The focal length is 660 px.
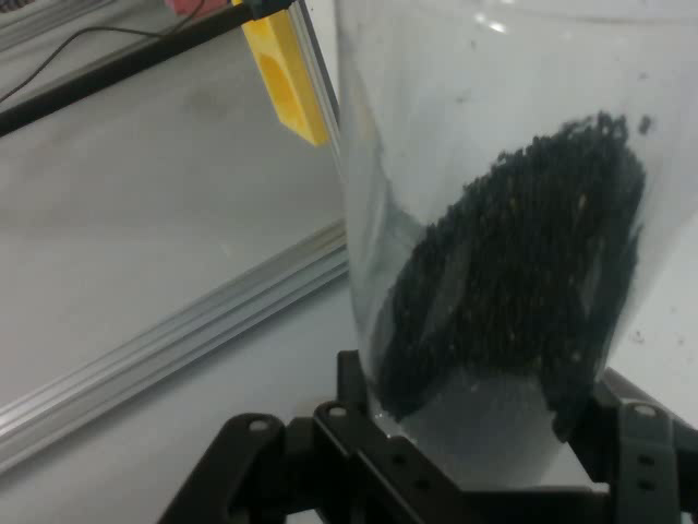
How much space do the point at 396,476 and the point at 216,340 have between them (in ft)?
2.643

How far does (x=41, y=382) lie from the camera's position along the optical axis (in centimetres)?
93.9

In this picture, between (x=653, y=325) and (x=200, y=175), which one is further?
(x=200, y=175)

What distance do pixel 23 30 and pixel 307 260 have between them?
62.24 inches

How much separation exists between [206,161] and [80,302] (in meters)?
0.382

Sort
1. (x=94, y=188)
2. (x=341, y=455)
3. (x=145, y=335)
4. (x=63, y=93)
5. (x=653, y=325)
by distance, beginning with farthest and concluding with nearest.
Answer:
(x=94, y=188)
(x=145, y=335)
(x=63, y=93)
(x=653, y=325)
(x=341, y=455)

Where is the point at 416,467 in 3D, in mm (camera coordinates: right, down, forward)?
(11, 34, 107)

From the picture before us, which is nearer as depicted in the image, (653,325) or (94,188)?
(653,325)

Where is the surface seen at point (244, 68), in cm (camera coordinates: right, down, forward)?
(-24.3, -44.7, 153.8)

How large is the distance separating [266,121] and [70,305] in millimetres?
540

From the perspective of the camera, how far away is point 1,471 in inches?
30.74

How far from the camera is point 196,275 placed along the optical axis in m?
1.053

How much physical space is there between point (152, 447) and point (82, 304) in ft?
1.123

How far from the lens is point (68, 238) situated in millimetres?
1178

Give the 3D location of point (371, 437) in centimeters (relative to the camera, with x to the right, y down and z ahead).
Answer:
(0.4, 3.3, 12.2)

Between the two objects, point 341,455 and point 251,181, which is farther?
point 251,181

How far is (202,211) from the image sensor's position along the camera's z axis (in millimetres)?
1174

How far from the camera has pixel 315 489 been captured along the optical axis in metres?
0.136

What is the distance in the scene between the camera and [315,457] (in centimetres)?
13.3

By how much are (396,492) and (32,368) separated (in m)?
0.987

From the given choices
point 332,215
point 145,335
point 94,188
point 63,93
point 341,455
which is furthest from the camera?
point 94,188

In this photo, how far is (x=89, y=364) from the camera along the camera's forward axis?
0.848 m

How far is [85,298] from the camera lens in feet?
3.457
